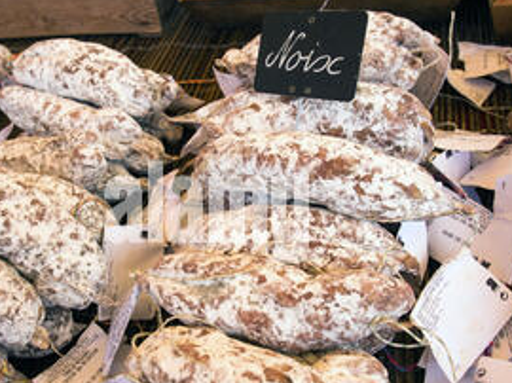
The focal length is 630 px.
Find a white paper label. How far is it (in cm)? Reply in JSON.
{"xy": [461, 313], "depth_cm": 44.6}
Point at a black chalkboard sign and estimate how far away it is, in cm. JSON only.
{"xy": [311, 54], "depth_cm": 48.5}
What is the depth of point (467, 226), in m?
0.50
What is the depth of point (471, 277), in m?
0.45
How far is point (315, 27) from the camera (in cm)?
48.5
